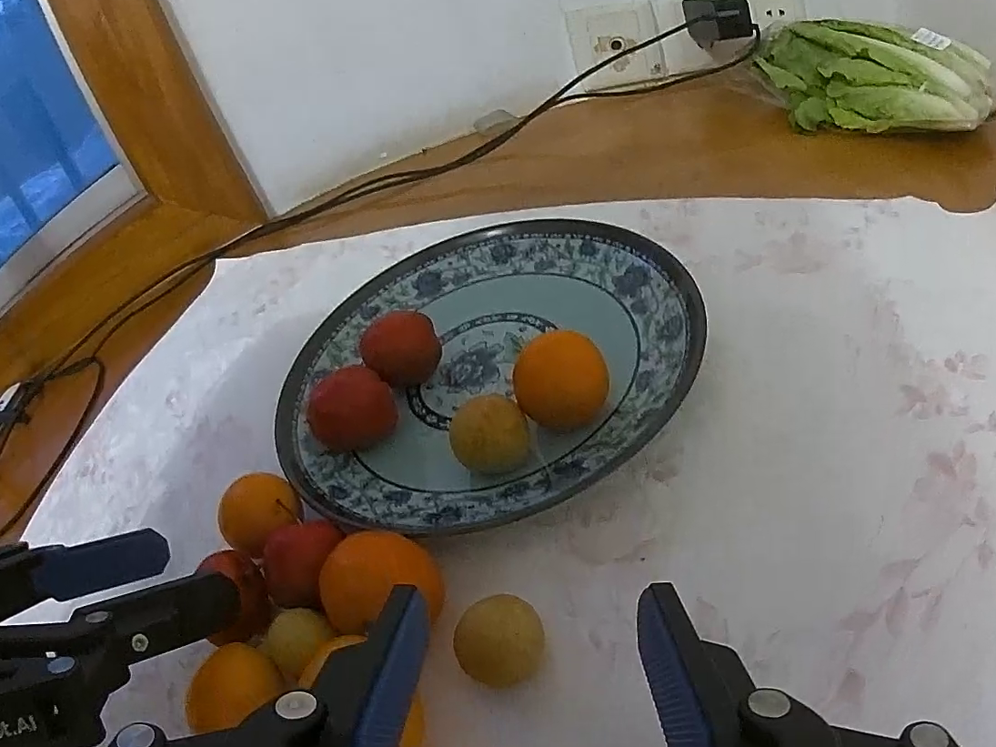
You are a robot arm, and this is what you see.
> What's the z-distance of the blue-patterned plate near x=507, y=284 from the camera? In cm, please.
25.2 cm.
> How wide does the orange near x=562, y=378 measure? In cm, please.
3.0 cm.
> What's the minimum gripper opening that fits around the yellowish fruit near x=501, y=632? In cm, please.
2.3 cm.
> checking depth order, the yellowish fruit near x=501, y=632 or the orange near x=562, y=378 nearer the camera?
The yellowish fruit.
